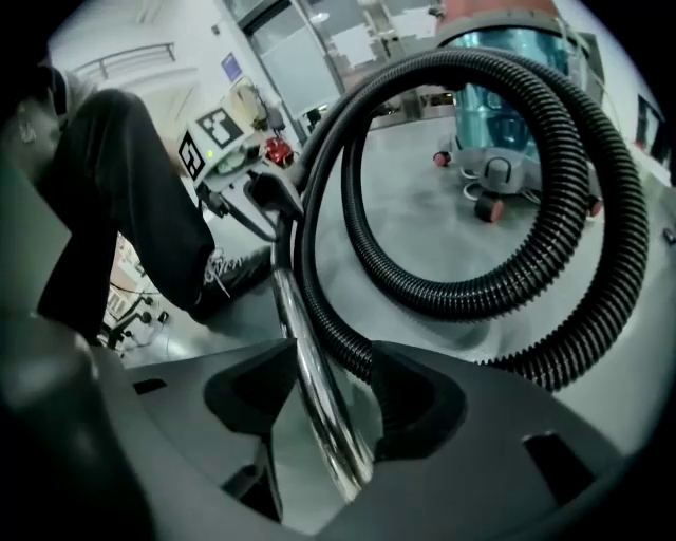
Could you estimate how far the surface at (304,210) is from the camera? No need to be exact.
23 cm
Could you estimate how far the surface at (387,218) is from the camera? No need to be exact.
30 cm
Could you estimate how far the surface at (472,352) is from the camera? No need to be exact.
11 cm
Could you estimate how far the surface at (440,264) is from the camera? No need to be exact.
19 cm
Could you estimate how far the surface at (336,232) is from the camera? No need to be exact.
33 cm
Could you estimate how far the surface at (469,344) is from the camera? No need to be exact.
12 cm
What is the Euclidean distance between the surface at (304,210) and the surface at (472,352)? No need to be exact.
27 cm
